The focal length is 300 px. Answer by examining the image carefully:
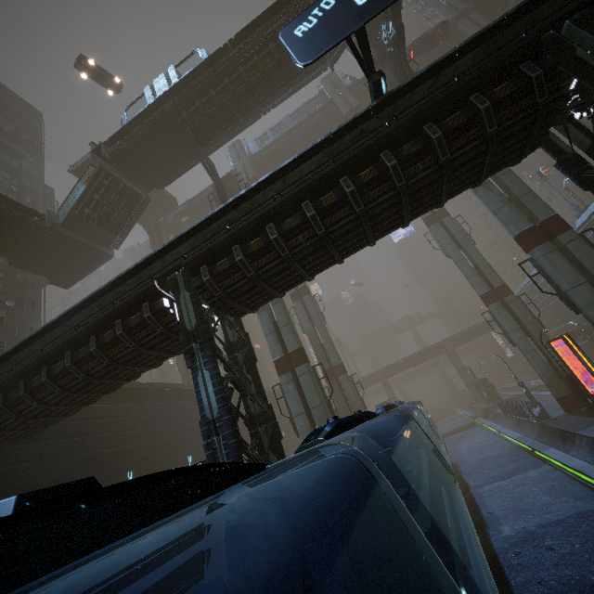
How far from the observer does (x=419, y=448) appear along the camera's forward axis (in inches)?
402

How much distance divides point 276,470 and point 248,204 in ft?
28.1

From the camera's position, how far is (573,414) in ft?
68.1

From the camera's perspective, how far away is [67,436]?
16.8 m

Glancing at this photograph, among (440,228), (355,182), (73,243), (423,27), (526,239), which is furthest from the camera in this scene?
(423,27)

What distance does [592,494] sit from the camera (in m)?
12.4

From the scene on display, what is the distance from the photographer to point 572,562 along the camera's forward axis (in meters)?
9.24

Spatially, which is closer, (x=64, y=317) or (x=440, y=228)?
(x=64, y=317)

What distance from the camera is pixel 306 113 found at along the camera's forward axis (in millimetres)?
41250

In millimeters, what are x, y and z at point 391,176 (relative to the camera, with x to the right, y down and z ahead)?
(2765, -3528, 8719)

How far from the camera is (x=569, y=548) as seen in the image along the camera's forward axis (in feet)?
32.4

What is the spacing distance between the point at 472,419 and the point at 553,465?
31554 millimetres

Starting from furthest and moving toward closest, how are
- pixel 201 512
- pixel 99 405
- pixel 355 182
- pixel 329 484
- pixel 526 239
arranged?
1. pixel 201 512
2. pixel 99 405
3. pixel 526 239
4. pixel 355 182
5. pixel 329 484

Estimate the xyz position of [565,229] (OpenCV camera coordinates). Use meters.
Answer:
(13.53, -3.39, 14.95)

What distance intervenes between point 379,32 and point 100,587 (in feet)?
129

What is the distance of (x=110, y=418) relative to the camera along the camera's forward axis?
1973 cm

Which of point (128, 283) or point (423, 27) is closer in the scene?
point (128, 283)

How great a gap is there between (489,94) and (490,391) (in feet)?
154

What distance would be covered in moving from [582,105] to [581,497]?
49.2 feet

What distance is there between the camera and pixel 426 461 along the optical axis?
26.9 ft

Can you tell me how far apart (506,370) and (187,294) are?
296 feet

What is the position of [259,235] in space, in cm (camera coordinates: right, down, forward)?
(-125, -205, 988)

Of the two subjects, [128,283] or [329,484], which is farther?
[128,283]
